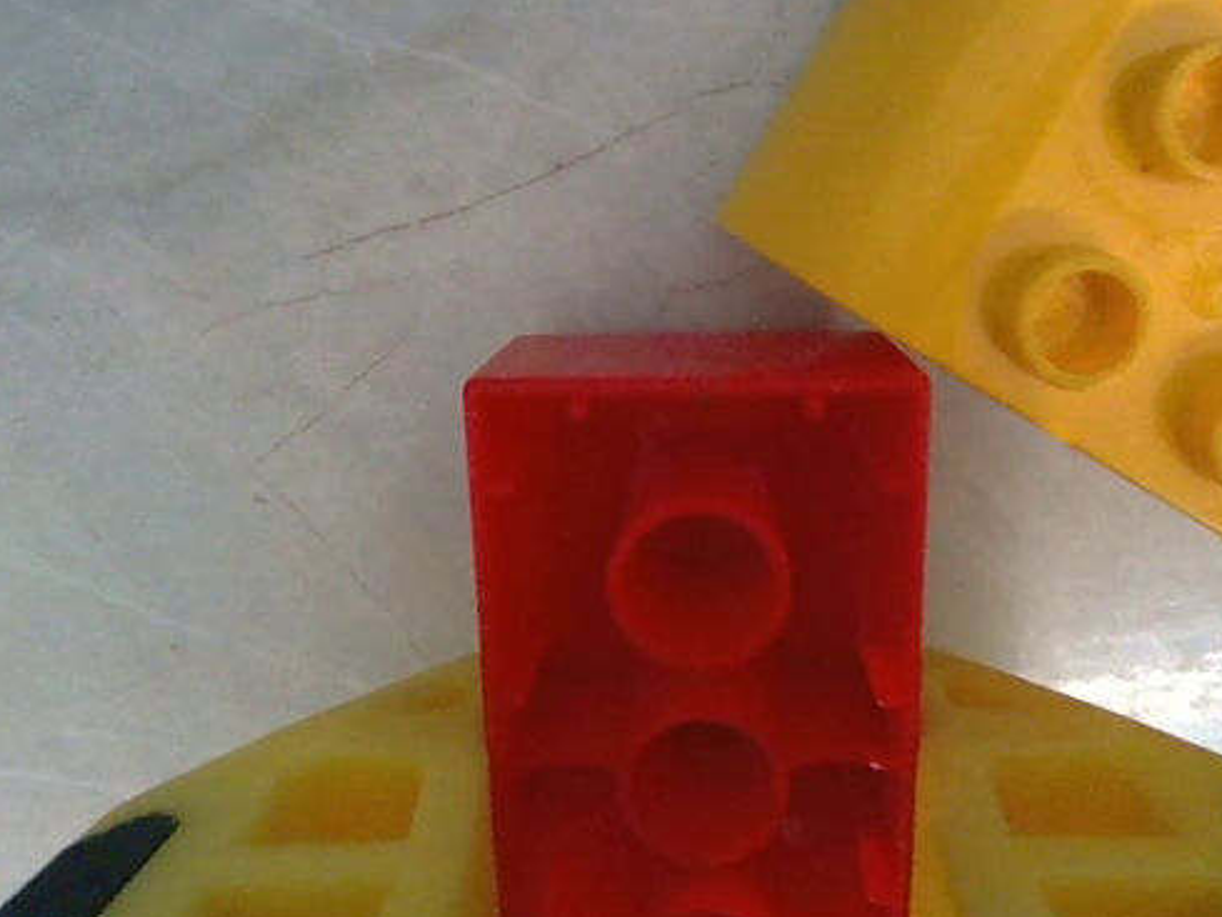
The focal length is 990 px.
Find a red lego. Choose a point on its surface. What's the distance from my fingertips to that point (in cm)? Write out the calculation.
Where the fingertips would meet: at (703, 706), depth: about 9.3 cm
Red lego: at (700, 500), depth: about 6.3 cm
Ahead = object depth - fingertip depth = 6.3 - 9.3 = -3.0 cm
Right of the fingertips: about 0.0 cm
Down from the fingertips: about -2.5 cm
Straight-line distance = sqrt(ahead^2 + right^2 + down^2) = sqrt((-3.0)^2 + 0.0^2 + (-2.5)^2) = 3.9 cm
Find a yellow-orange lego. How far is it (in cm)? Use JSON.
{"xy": [1045, 156], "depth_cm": 6.8}
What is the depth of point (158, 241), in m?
0.09
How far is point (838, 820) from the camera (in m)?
0.07
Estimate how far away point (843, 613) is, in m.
0.07
